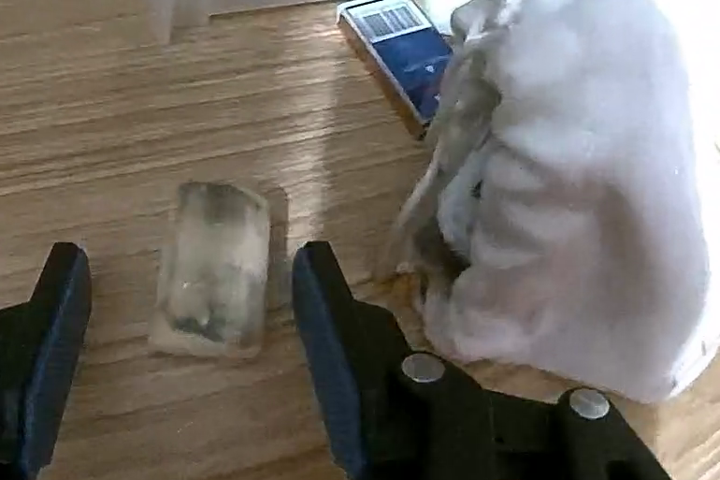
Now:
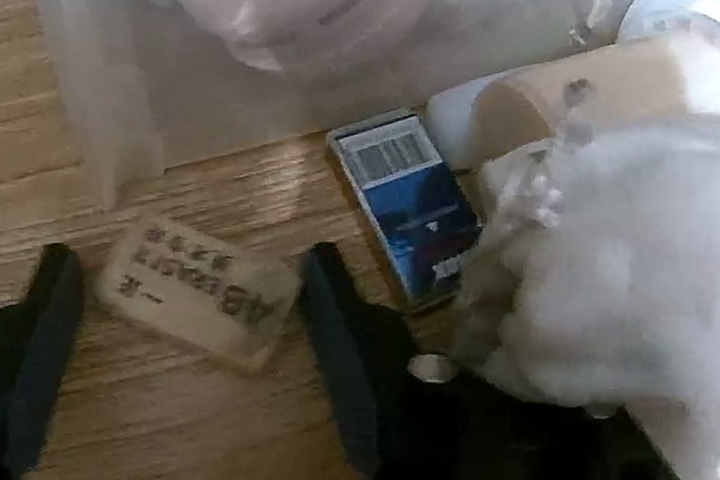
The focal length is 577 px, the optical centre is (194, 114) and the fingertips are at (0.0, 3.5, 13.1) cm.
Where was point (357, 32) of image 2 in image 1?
out of view
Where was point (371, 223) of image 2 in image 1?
[379, 64]
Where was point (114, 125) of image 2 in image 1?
out of view
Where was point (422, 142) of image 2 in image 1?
[414, 13]
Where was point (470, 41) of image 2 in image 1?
out of view
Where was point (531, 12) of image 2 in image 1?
out of view
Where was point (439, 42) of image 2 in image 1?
out of view
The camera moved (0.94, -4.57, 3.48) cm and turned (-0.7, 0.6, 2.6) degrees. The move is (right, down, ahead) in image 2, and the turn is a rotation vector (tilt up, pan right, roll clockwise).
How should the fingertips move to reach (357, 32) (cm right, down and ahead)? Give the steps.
Match in image 1: out of view, so can't triangulate
Depth by eye: about 11.3 cm
Right of the camera = (x - centre x) * depth / focal length = (357 - 194) * 11.3 / 577 = 3.2 cm
Down from the camera = (y - centre y) * depth / focal length = (32 - 114) * 11.3 / 577 = -1.6 cm
Offset = (right, down, depth) - fingertips = (3.2, -1.6, 11.3) - (0.0, 3.5, 13.1) = (3.2, -5.1, -1.8) cm
If I closed now, would that point be between the fingertips? no
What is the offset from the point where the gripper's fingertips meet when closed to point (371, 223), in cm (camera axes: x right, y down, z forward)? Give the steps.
Match in image 1: (379, 64)
Lens distortion: small
Without the rotation = (379, 64) rotated by (0.7, -0.6, -2.6) degrees = (370, 49)
Parallax in y = 49 - 223 = -174 px
Pixels from centre = 49 - 114 = -65 px
Depth = (focal length * move down - pixels from centre * move ahead) / parallax = (577 * (-4.57) - (-65) * 3.48) / (-174) = (-2636.89 - (-226.2)) / (-174) = -2410.69 / (-174) = 13.9 cm
Right of the camera: about 4.5 cm
Down from the camera: about 2.7 cm
Offset = (right, down, depth) - fingertips = (4.5, 2.7, 13.9) - (0.0, 3.5, 13.1) = (4.5, -0.8, 0.8) cm
If I closed now, would that point be between the fingertips? maybe
